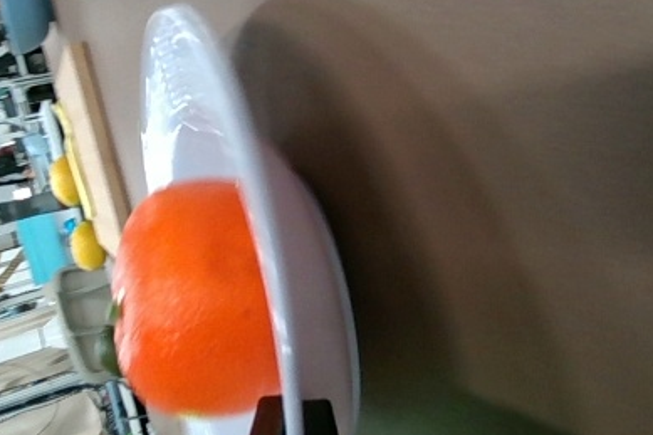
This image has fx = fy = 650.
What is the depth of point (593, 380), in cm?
11.9
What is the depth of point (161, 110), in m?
0.243
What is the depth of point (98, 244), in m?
1.026
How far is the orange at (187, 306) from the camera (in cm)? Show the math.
True size ≈ 6.7 cm
Opposite edges: (168, 187), (206, 415)
Size in pixels = √((206 - 168)² + (415 - 187)²) = 231 px
Depth = focal length · true size / size in pixels = 650 · 6.7 / 231 = 18.9 cm
